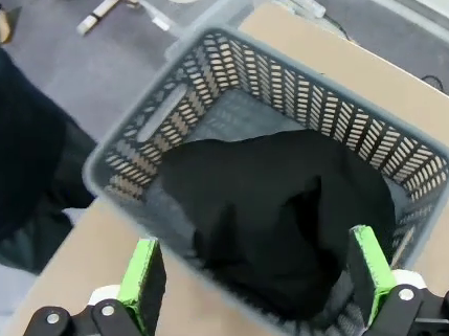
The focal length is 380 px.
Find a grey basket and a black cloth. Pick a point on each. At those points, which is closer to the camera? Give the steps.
Grey basket: at (227, 87), depth: about 50.3 cm
Black cloth: at (273, 202), depth: about 26.3 cm
Compare the depths: 26.3 < 50.3
Closer to the camera: black cloth
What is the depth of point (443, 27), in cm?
152.2
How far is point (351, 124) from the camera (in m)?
0.394
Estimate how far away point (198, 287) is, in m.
0.416
